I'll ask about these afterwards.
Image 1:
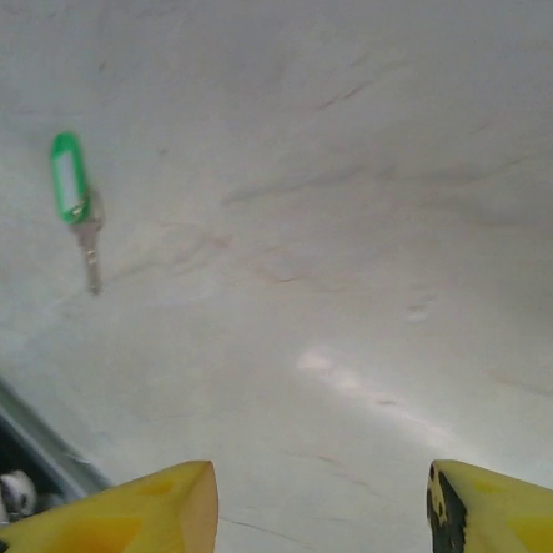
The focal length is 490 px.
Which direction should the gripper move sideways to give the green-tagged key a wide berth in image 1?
Right.
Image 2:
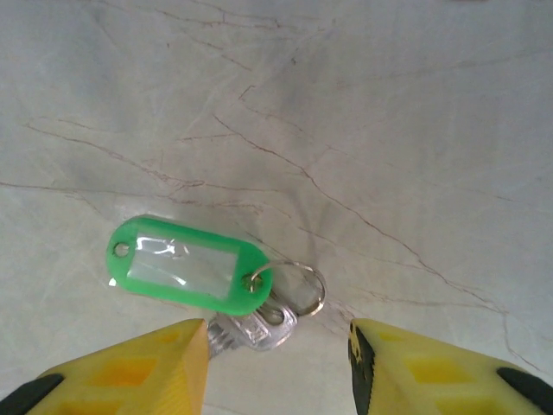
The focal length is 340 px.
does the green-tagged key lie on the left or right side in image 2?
Left.
